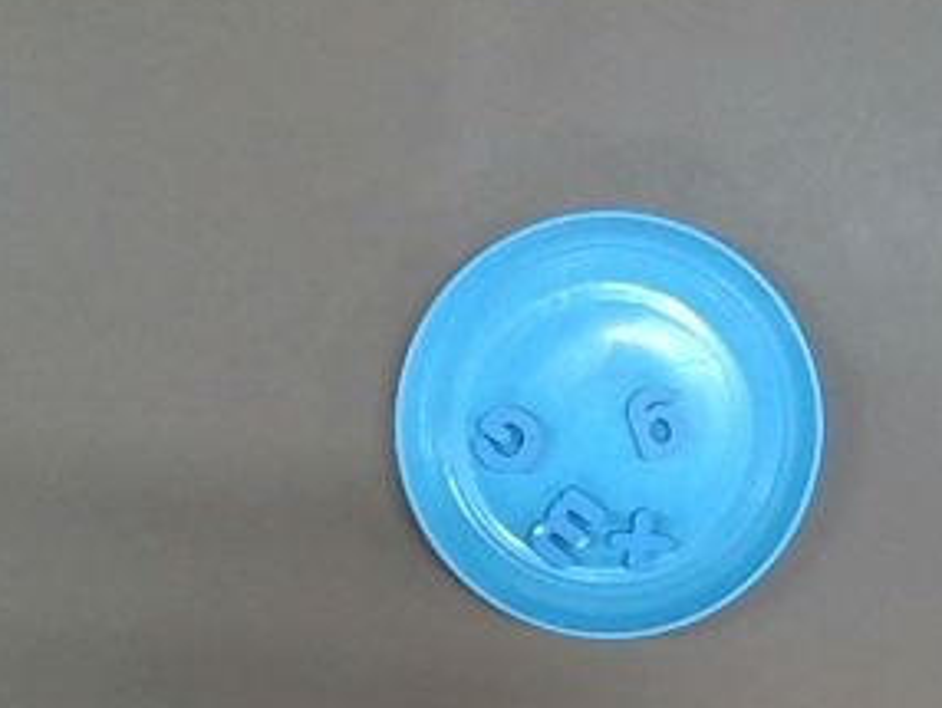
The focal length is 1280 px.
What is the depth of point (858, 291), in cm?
60.1
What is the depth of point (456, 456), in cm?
60.5
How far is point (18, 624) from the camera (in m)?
0.631
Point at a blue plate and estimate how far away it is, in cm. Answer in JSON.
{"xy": [610, 386], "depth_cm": 60.5}
